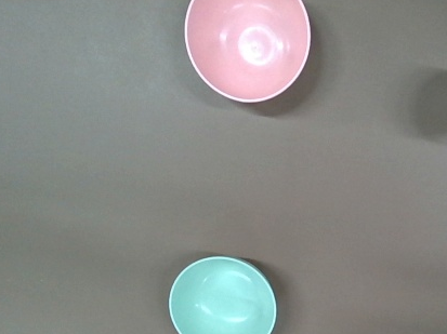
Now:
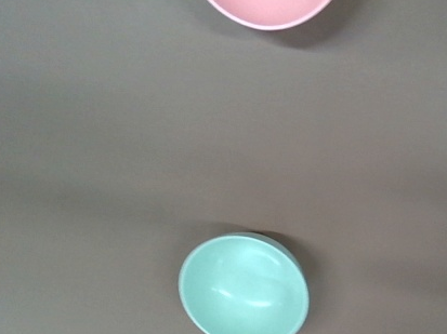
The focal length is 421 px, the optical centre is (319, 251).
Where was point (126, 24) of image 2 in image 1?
[140, 97]
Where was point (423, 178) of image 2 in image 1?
[366, 213]
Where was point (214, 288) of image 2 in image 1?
[198, 304]
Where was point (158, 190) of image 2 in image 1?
[154, 224]
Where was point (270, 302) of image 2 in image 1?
[244, 317]
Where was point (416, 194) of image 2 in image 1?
[361, 225]
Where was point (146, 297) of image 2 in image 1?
[136, 318]
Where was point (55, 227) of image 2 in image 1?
[62, 256]
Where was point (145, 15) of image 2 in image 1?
[155, 91]
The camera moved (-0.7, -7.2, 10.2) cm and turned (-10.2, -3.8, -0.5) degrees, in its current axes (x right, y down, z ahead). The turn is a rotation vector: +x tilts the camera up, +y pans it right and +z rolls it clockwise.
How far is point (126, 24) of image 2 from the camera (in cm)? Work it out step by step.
Same point in image 1: (140, 97)
Lens distortion: small
Without the rotation = (140, 97) rotated by (10.2, 3.8, 0.5) degrees = (160, 9)
Disparity in x = 160 - 126 = 34 px
Pixels from centre = 160 - 319 = -159 px
Depth = (focal length * move right - pixels from centre * move ahead) / disparity = (421 * (-0.7) - (-159) * 10.2) / 34 = (-294.7 - (-1621.8)) / 34 = 1327.1 / 34 = 39.0 cm
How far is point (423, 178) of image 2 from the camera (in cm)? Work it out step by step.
Same point in image 1: (366, 213)
Lens distortion: small
Without the rotation = (366, 213) rotated by (10.2, 3.8, 0.5) degrees = (397, 135)
Disparity in y = 135 - 178 = -43 px
Pixels from centre = 135 - 251 = -116 px
Depth = (focal length * move down - pixels from centre * move ahead) / disparity = (421 * (-7.2) - (-116) * 10.2) / (-43) = (-3031.2 - (-1183.2)) / (-43) = -1848 / (-43) = 43.0 cm
